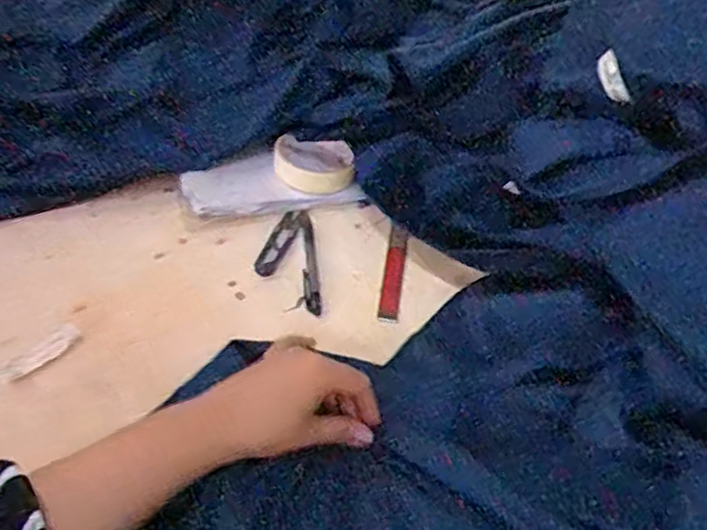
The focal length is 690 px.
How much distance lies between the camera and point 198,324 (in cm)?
57.6

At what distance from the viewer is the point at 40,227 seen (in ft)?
2.129

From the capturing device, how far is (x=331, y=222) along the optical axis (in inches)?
27.09

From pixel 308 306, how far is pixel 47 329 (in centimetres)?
21.3

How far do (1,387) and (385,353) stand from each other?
0.963 feet

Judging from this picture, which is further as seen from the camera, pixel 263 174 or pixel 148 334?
pixel 263 174

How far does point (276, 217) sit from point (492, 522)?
35.5 centimetres

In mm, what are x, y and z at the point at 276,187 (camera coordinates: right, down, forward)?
(-77, -77, 693)

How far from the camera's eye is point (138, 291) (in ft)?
1.982

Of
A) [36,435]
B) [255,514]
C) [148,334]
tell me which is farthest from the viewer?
[148,334]

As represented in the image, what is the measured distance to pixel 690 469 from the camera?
458 millimetres

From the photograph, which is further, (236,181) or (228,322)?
(236,181)

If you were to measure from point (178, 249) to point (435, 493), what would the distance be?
1.093 ft

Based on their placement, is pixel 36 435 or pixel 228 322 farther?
pixel 228 322

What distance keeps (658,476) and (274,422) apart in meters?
0.257

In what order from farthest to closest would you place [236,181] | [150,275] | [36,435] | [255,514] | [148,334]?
[236,181]
[150,275]
[148,334]
[36,435]
[255,514]

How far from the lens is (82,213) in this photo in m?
0.663

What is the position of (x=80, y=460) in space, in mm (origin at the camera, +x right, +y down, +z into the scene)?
(-162, 116, 412)

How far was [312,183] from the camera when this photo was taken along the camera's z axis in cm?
70.4

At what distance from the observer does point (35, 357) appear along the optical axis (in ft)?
1.749

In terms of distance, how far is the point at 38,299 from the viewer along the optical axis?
1.950 ft

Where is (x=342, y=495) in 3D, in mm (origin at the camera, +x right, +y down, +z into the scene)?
(-7, 147, 441)

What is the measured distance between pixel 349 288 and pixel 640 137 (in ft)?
0.918
